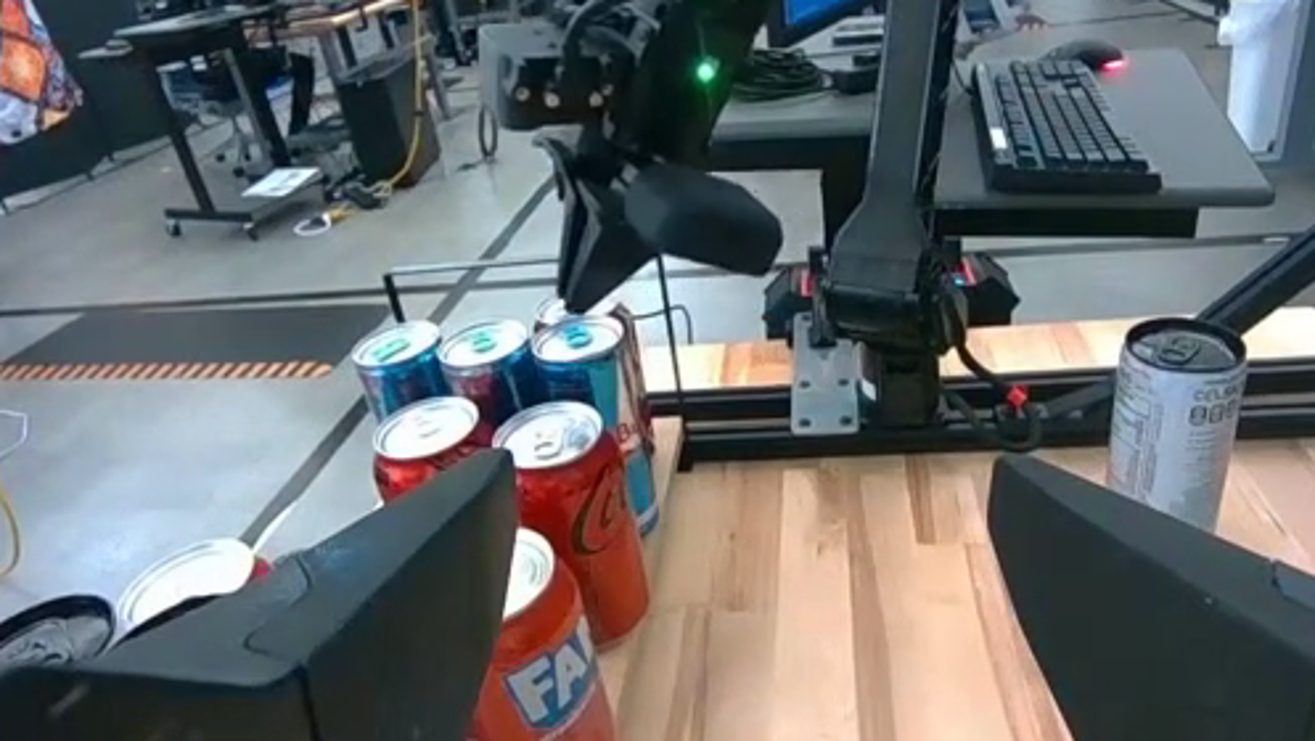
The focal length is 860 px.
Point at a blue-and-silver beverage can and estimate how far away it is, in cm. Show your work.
Location: (395, 355)
Opposite edges: (362, 382), (435, 356)
Size in the image = sqrt((435 - 362)^2 + (382 - 356)^2) = 77 px
Real size ≈ 4.3 cm
Depth = focal length * real size / size in the image = 860 * 4.3 / 77 = 48.0 cm
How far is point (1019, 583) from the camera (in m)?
0.10
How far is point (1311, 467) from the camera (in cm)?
55.7
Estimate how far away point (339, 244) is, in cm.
374.0
